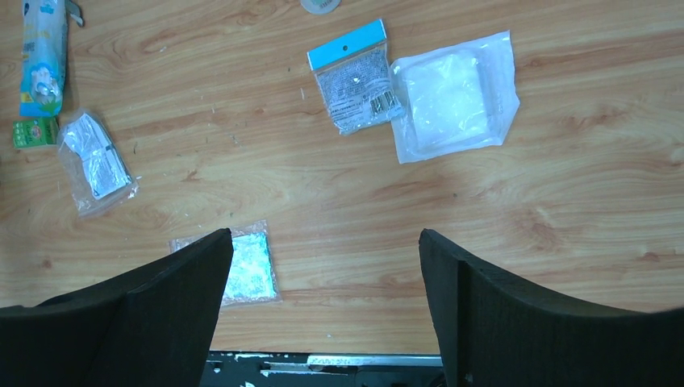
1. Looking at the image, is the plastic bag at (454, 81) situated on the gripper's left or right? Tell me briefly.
With respect to the fingers, the plastic bag at (454, 81) is located on the right.
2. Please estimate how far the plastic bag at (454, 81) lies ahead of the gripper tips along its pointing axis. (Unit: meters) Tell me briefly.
The axial distance from the jaws to the plastic bag at (454, 81) is 0.181 m.
